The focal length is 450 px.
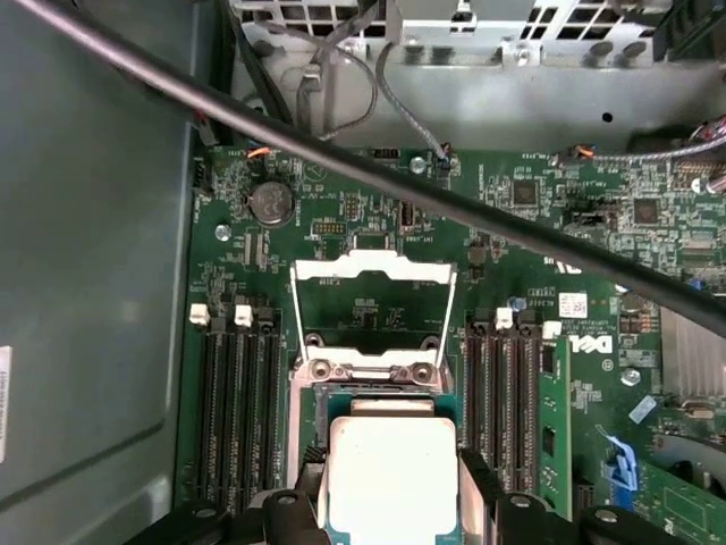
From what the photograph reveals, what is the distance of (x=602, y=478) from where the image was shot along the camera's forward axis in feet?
0.669

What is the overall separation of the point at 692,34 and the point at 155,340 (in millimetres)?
241

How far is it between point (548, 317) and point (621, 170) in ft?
0.266

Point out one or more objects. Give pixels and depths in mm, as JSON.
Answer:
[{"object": "cpu cover", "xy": [374, 268], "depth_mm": 164}]

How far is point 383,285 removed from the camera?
0.215 m

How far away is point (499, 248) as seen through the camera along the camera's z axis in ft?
0.706

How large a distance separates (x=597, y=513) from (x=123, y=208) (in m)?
0.176

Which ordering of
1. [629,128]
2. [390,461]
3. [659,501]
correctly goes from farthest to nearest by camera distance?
1. [629,128]
2. [659,501]
3. [390,461]

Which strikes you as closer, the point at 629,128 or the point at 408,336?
the point at 408,336

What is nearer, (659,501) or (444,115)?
(659,501)

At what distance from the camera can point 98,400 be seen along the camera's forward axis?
0.154 m

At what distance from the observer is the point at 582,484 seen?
0.639 feet

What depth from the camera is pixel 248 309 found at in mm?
198

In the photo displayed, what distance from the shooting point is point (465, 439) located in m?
0.205

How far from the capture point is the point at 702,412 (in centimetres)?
20.2

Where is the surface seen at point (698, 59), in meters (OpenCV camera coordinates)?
(0.132, -0.086, 0.175)

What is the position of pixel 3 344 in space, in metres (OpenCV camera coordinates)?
(-0.093, 0.017, 0.114)

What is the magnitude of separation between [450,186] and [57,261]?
0.540ft
